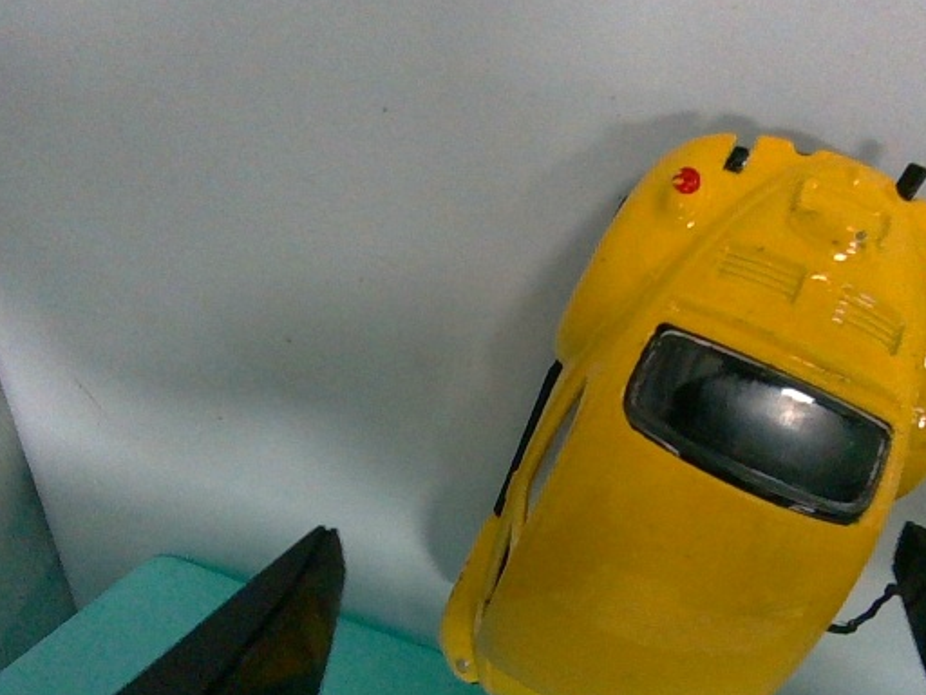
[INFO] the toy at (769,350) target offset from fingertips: 0.015 metres right; 0.035 metres up; 0.011 metres back
